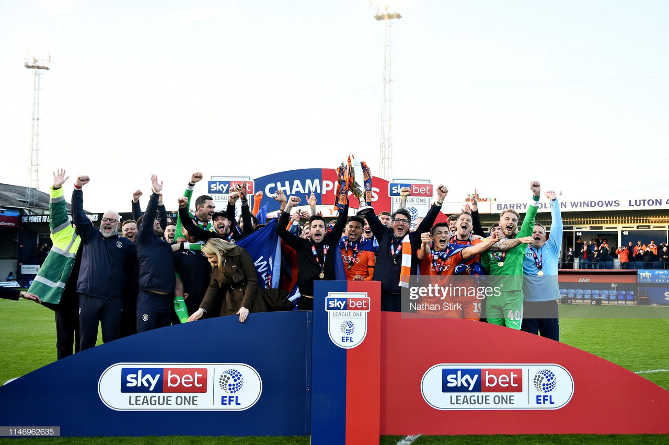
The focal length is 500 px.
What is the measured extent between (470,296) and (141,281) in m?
3.18

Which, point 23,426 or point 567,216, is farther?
point 567,216

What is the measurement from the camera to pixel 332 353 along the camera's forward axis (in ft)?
12.0

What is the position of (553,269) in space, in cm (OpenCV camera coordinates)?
(232, 50, 532)

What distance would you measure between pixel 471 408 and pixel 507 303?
4.26ft

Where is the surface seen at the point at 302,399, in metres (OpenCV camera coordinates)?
(-0.25, 1.36, 3.86)

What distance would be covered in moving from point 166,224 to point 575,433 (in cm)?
456

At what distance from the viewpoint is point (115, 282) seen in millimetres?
4836

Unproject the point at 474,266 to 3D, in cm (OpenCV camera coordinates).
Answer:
(138, 43, 496)

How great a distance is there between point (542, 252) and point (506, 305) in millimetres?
864

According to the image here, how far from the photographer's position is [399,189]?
42.0ft

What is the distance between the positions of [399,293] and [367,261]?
737 mm

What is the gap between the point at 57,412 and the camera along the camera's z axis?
12.3 ft

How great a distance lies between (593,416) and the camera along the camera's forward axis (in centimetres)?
397

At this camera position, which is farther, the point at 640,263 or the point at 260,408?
the point at 640,263

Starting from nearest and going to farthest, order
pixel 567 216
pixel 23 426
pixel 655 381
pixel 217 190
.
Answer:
pixel 23 426, pixel 655 381, pixel 217 190, pixel 567 216

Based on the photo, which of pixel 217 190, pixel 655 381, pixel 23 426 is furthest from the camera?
pixel 217 190

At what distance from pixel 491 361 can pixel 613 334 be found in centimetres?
760

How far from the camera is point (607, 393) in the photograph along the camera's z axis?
3969 mm

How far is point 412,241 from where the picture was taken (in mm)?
4828

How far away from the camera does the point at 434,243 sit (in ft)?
16.4

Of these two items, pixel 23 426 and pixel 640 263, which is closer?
pixel 23 426

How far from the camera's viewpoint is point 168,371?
3.85 meters
